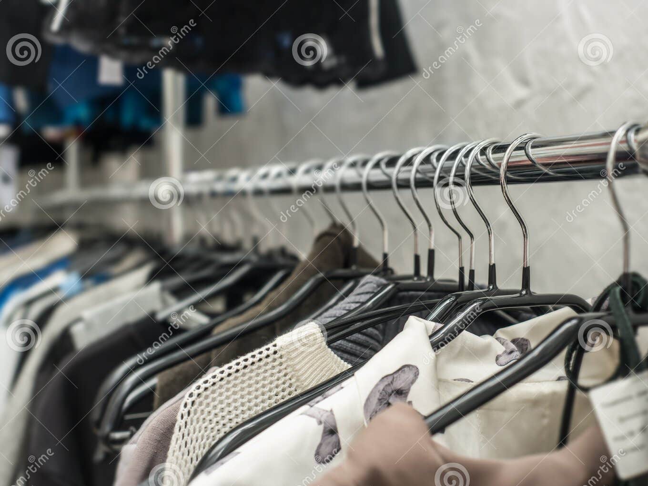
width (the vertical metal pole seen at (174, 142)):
3.4 centimeters
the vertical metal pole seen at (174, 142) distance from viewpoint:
204.3 centimeters
